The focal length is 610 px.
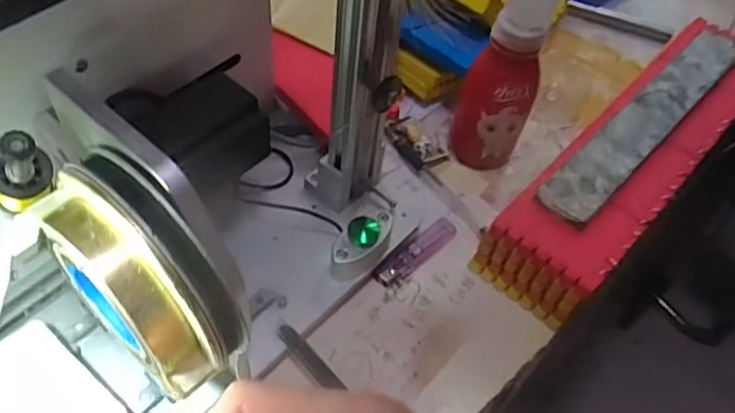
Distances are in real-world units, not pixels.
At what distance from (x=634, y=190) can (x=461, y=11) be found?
226 millimetres

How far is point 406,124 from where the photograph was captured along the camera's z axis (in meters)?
0.562

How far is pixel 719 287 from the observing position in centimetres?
118.2

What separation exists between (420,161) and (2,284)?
35.8cm

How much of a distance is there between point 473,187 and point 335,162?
149 mm

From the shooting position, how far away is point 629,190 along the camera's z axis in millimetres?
481

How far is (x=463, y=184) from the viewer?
0.548 metres

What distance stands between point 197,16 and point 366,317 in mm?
242

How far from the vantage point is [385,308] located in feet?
1.510

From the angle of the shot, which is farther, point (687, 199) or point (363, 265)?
point (687, 199)

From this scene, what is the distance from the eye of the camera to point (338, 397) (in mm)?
238

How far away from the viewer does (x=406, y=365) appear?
0.433 m

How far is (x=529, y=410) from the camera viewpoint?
1.549 metres

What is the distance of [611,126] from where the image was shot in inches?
19.93

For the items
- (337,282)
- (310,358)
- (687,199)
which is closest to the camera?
(310,358)

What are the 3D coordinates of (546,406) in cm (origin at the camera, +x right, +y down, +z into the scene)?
(43.5, 49.6, 152.9)

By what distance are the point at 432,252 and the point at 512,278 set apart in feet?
0.210

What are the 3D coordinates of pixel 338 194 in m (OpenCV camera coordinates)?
(-0.024, -0.008, 0.476)

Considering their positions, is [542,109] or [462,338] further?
[542,109]

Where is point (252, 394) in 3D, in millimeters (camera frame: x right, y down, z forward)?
(-46, 75, 236)

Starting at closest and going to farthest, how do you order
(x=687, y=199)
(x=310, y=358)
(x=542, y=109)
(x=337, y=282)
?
(x=310, y=358), (x=337, y=282), (x=542, y=109), (x=687, y=199)

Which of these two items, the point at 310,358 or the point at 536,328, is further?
the point at 536,328

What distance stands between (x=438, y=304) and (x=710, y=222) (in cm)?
86.4
